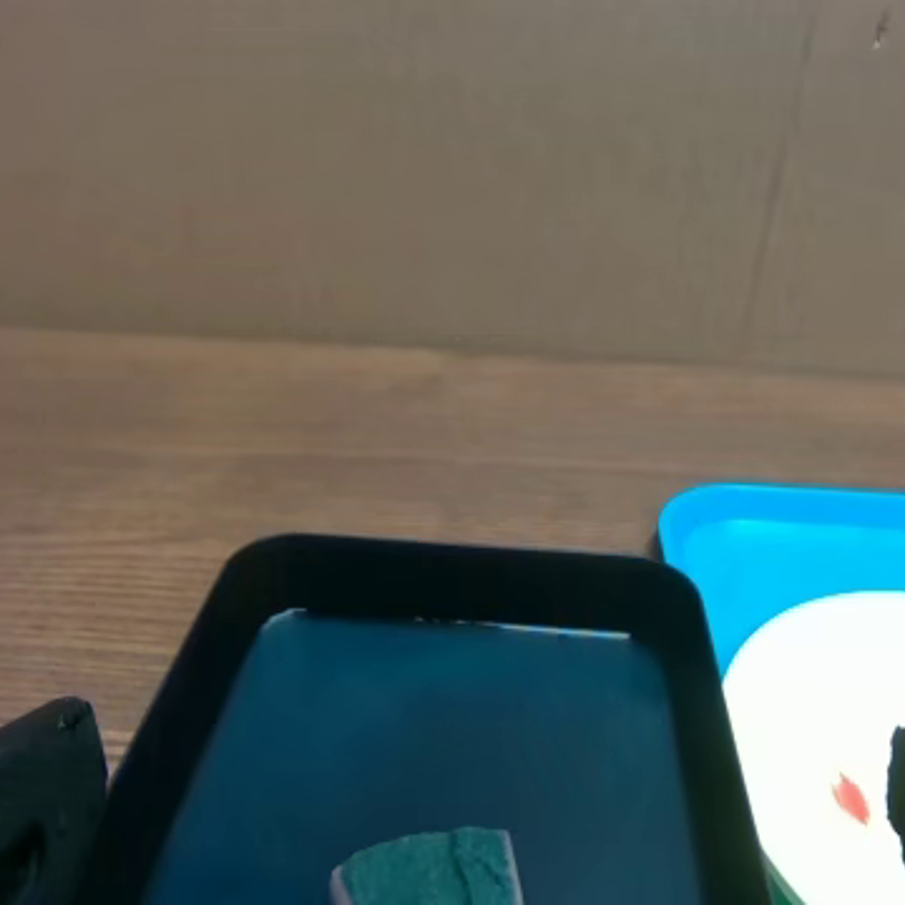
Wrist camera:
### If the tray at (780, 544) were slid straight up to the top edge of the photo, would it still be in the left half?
No

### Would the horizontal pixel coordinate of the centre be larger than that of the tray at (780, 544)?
No

